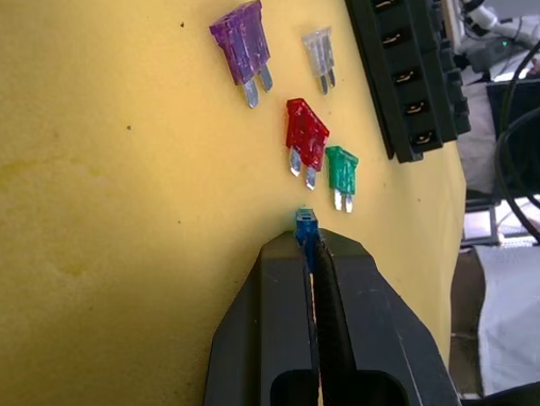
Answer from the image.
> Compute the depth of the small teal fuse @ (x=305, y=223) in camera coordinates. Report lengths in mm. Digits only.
105
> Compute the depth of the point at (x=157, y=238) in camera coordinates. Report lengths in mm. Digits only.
72
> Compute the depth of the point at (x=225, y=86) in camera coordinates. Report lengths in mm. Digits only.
97
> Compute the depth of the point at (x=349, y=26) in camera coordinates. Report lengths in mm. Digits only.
192
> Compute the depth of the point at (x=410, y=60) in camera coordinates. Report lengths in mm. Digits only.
195
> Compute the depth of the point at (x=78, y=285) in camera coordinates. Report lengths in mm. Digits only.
60
